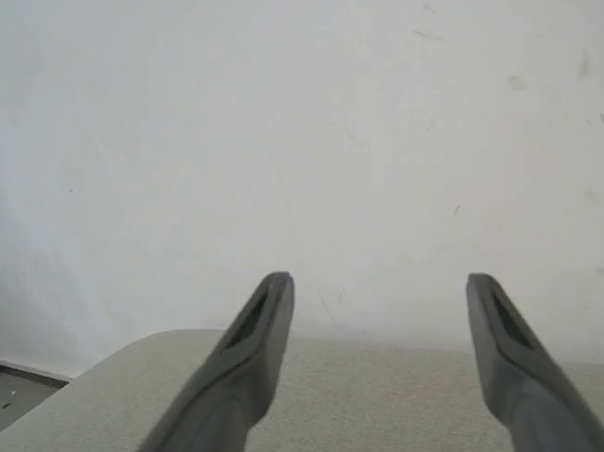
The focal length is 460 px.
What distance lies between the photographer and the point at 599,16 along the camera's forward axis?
363mm

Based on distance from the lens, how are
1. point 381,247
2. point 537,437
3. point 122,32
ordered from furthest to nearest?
point 122,32 > point 381,247 > point 537,437

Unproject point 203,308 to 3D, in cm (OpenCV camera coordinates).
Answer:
(-18.4, 15.9, 91.5)

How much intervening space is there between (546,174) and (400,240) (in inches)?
8.07

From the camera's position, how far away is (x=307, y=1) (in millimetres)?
524

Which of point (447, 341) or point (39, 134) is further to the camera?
point (39, 134)

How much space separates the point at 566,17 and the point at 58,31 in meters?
0.765

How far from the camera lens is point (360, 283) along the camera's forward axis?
662mm

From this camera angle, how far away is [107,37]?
740mm

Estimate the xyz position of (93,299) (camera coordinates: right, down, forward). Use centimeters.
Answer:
(-47.9, 17.3, 115.5)

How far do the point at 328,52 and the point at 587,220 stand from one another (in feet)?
1.138

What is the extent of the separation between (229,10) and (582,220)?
1.607 feet

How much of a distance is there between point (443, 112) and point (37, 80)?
757 mm

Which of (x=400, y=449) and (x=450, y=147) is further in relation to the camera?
(x=450, y=147)

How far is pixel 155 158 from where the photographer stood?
79.7 cm

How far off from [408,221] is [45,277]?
1029 mm

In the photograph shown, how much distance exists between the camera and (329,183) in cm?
61.4

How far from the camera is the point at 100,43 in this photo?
755 millimetres

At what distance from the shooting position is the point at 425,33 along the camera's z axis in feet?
1.510

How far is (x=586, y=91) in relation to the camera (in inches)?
15.47

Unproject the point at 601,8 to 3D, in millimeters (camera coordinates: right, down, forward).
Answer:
(262, -193, 360)

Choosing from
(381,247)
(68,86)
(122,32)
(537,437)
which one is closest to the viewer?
(537,437)
